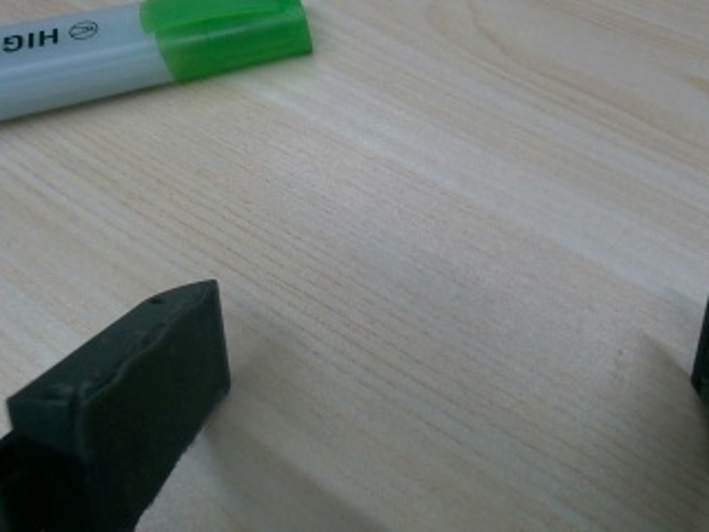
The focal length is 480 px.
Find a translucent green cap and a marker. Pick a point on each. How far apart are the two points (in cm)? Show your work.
Translucent green cap: pixel (218, 36), depth ≈ 12.8 cm
Marker: pixel (34, 67), depth ≈ 12.1 cm
Gap in the image plane ≈ 4.5 cm
Depth gap = 12.8 − 12.1 = 0.7 cm
Straight-line distance = √(gap in the image plane² + depth gap²) = √(4.5² + 0.7²) = 4.6 cm
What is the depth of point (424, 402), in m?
0.097
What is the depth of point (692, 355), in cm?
10.1
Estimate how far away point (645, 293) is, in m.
0.107
